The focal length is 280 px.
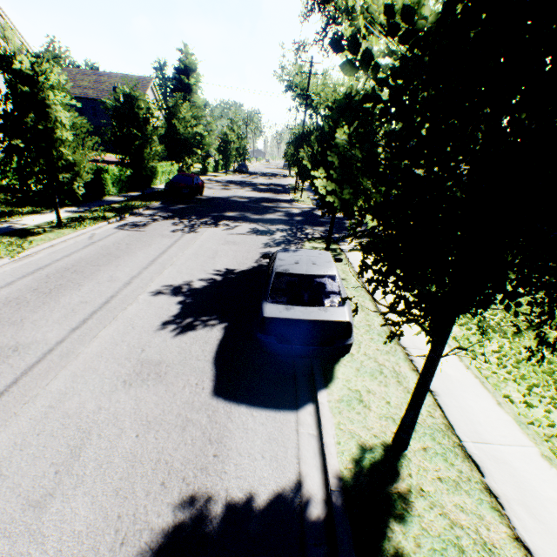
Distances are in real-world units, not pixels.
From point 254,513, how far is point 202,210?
17.1 meters

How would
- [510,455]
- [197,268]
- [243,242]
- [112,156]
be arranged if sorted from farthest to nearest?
[112,156] > [243,242] > [197,268] > [510,455]

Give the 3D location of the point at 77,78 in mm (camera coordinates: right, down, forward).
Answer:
(-30814, -30548, 42594)

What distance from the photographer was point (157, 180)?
2442 centimetres

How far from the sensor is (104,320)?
6164 mm

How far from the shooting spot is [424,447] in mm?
4039

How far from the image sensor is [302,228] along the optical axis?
1609 cm

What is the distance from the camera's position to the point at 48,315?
612 cm

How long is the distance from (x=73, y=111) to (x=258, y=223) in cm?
925

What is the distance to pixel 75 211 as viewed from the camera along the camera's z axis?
13.9 meters

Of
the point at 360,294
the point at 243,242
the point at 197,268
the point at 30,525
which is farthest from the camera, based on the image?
the point at 243,242

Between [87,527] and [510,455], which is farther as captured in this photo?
[510,455]

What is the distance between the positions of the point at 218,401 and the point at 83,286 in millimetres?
5428

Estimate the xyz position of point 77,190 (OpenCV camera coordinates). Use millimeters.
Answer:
(-7873, -3452, 10883)

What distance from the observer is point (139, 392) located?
4.52m

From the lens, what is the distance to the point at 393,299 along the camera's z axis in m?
2.40

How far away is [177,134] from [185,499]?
79.9 ft

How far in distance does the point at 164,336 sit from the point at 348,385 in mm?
3829

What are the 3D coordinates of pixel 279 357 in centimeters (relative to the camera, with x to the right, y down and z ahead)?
(3, 161, 569)

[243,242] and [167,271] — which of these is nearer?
[167,271]

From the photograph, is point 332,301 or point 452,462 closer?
point 452,462

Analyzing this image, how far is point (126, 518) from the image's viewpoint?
301 centimetres

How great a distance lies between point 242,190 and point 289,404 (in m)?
27.4
